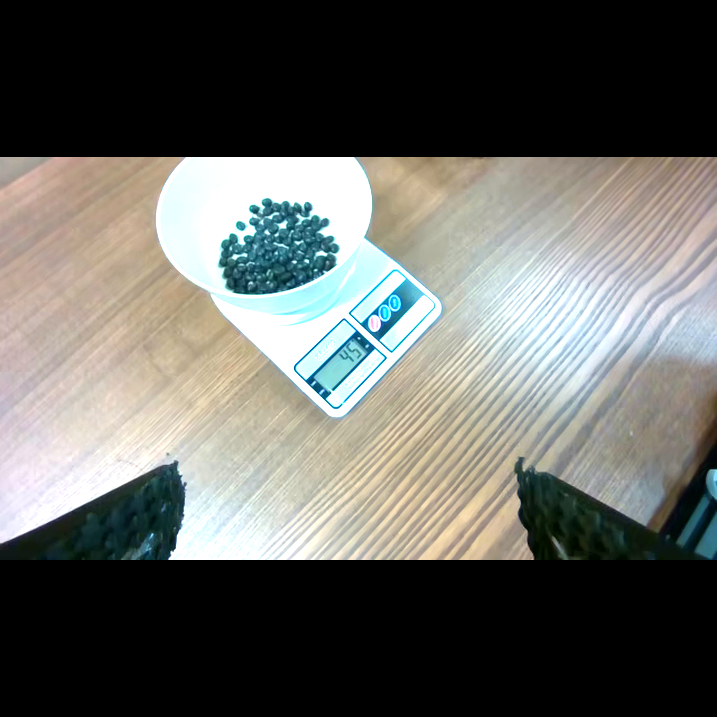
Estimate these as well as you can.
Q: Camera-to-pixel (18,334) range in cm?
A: 35.9
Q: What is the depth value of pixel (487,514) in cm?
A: 30.9
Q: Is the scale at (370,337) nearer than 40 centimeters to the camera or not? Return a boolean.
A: True
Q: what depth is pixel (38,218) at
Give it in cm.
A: 40.3
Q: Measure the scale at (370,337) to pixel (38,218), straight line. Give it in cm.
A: 40.0
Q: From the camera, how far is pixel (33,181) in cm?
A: 41.9
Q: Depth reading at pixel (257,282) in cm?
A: 32.8
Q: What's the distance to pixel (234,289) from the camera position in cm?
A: 32.4
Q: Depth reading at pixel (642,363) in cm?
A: 35.2
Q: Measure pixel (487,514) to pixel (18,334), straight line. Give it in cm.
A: 47.9
